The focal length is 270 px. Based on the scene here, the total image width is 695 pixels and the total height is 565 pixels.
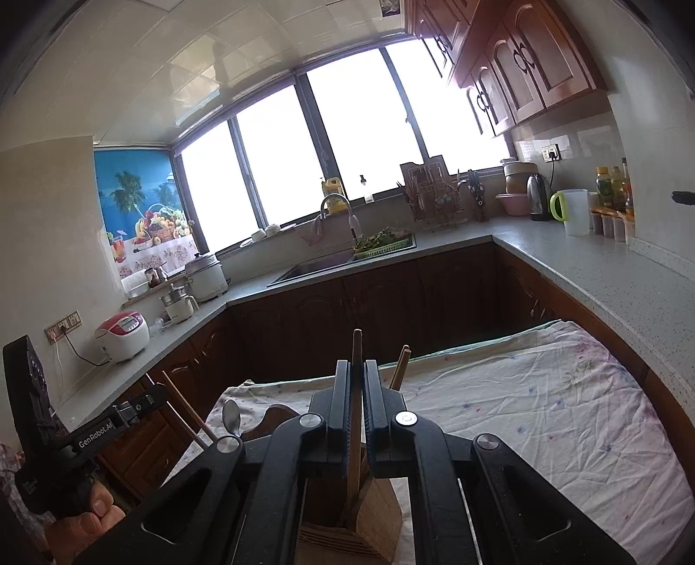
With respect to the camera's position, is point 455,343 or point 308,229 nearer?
point 455,343

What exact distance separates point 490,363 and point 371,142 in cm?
170.8

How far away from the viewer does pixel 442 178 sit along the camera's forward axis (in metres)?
1.31

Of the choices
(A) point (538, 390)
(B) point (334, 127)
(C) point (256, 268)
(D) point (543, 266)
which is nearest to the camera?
(A) point (538, 390)

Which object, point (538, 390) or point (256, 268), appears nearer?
point (538, 390)

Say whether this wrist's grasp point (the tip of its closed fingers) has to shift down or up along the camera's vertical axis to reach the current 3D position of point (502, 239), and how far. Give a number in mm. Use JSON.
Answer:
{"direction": "up", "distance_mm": 262}

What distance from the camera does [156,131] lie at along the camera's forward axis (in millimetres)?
1470

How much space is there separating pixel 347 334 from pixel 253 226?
1289mm

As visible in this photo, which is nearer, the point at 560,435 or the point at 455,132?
the point at 560,435

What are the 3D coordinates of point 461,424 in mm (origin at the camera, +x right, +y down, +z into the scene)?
(150, 175, 321)

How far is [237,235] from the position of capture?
6.814 feet

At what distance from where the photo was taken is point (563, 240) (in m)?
0.69

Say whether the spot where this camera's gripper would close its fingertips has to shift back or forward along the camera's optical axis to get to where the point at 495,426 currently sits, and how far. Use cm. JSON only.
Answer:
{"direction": "forward", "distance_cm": 16.3}

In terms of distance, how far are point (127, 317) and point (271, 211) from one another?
1350mm

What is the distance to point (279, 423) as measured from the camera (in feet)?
0.65

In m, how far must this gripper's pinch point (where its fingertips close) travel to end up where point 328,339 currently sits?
1.26

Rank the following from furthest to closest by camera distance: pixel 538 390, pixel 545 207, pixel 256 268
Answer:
pixel 256 268
pixel 545 207
pixel 538 390

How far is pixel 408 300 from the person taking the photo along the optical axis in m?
1.21

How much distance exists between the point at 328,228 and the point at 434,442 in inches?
67.42

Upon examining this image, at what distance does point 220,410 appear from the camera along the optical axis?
514mm

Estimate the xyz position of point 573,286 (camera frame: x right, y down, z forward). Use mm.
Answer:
(474, -26, 433)

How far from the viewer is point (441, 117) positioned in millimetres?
1463

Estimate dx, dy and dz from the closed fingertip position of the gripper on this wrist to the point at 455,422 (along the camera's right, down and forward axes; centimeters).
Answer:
(14.3, 13.7, 19.8)

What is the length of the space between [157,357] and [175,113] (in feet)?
6.19

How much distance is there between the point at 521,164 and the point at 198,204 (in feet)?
8.18

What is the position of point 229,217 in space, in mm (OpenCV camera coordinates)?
(-1051, -686, 2032)

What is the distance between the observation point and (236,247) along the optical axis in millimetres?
2035
